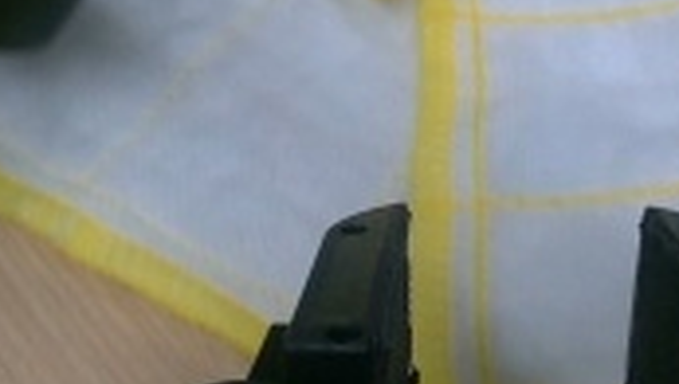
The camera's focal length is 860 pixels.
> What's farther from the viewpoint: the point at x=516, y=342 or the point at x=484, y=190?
It's the point at x=484, y=190.
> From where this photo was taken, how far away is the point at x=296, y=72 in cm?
Looks like 17.0 centimetres.
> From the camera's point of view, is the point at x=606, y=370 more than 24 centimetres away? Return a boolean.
false
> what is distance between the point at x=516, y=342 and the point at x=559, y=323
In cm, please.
Looks like 0.7 centimetres.
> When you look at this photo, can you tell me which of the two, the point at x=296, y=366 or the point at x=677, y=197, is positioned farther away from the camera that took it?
The point at x=677, y=197 is further.
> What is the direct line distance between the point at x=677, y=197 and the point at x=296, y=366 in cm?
I'd say 8.5 centimetres.
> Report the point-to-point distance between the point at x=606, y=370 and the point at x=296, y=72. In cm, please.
It comes to 8.4 centimetres.
